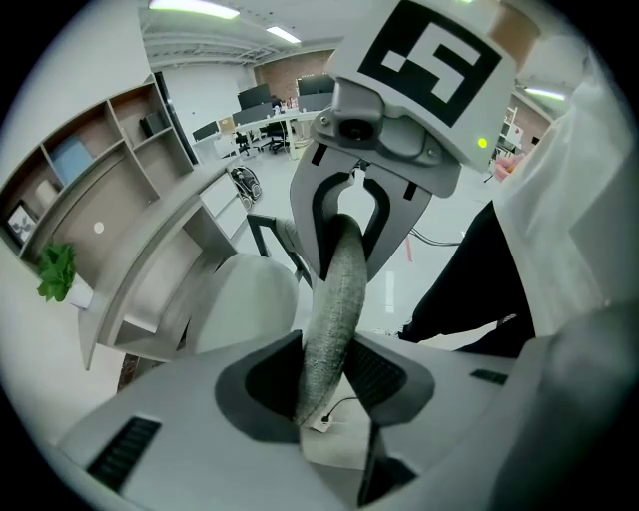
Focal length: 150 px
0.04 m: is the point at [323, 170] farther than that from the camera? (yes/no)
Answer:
yes
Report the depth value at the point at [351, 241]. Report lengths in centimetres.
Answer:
Roughly 11.1 cm.
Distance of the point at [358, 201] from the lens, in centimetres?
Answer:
The depth is 146.7 cm.
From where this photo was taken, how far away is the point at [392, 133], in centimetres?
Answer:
It's roughly 6.4 cm from the lens.
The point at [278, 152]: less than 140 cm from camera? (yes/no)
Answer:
no
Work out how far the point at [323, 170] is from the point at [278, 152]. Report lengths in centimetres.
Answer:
Somewhere around 361.4 cm.
